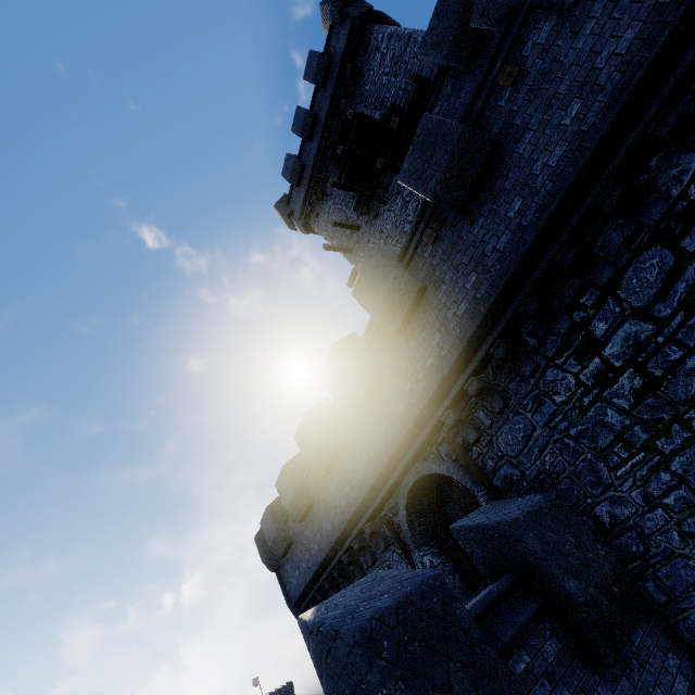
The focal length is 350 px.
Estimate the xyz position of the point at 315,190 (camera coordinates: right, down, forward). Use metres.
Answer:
(-1.73, -8.48, 18.78)

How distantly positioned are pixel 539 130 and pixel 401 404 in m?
6.19

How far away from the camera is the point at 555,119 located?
222 inches

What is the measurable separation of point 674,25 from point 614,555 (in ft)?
23.9

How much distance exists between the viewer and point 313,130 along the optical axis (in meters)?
19.3

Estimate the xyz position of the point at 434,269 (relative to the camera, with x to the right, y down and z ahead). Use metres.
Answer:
(1.95, -1.73, 7.73)

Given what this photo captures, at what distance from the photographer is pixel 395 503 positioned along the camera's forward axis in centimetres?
992

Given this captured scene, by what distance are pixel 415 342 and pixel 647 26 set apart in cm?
607

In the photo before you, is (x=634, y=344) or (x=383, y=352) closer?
(x=634, y=344)

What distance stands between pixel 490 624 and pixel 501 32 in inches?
371

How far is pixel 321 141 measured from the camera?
18.9 metres

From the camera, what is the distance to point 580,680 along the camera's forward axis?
13.7ft

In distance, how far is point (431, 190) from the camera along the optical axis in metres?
7.04

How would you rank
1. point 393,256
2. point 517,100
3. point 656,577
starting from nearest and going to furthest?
point 656,577, point 517,100, point 393,256

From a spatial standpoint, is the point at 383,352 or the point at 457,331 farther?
the point at 383,352

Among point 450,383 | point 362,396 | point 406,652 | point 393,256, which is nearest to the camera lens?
point 406,652

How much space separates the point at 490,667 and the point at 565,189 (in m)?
6.41

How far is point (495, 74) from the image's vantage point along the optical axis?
629 cm

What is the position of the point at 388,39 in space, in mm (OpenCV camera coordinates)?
(1778, -13441, 15172)

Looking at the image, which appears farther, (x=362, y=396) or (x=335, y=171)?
(x=335, y=171)

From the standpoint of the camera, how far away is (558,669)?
4.20 m

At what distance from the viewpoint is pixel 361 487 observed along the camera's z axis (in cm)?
1038

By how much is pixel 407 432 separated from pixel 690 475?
5022mm
